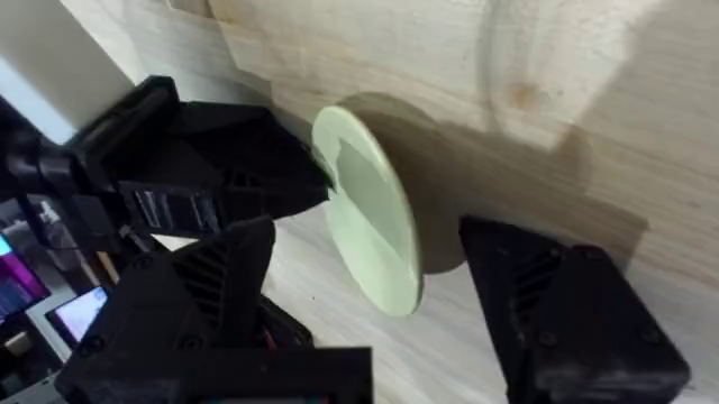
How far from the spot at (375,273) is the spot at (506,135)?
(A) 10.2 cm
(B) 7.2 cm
(A) 10.2 cm

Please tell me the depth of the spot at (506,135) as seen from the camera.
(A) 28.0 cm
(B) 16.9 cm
(B) 16.9 cm

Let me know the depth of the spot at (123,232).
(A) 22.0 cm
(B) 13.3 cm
(A) 22.0 cm

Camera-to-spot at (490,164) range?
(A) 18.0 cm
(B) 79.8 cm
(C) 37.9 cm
(A) 18.0 cm

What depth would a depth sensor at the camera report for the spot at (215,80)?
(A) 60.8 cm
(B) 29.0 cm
(B) 29.0 cm

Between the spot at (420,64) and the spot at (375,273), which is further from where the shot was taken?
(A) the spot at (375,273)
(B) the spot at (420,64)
(A) the spot at (375,273)

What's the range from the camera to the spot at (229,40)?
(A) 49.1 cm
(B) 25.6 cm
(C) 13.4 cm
(B) 25.6 cm

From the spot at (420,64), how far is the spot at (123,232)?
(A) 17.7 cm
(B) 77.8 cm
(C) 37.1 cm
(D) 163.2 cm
(A) 17.7 cm

